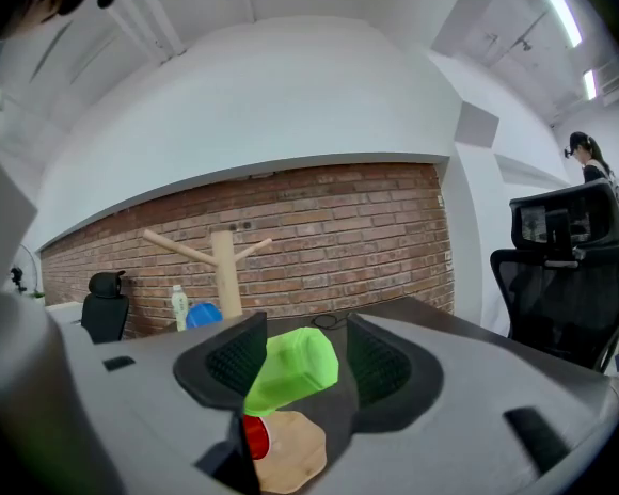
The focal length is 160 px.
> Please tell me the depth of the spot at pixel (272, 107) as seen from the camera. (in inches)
About 22.7 in
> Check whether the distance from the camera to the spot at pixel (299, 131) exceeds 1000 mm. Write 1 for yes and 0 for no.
0
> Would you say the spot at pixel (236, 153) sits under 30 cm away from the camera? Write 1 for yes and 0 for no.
0
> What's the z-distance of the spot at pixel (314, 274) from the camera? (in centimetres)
About 72.4 cm
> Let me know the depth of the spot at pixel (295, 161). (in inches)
About 24.4 in
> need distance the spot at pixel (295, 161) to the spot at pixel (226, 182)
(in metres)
About 0.368 m
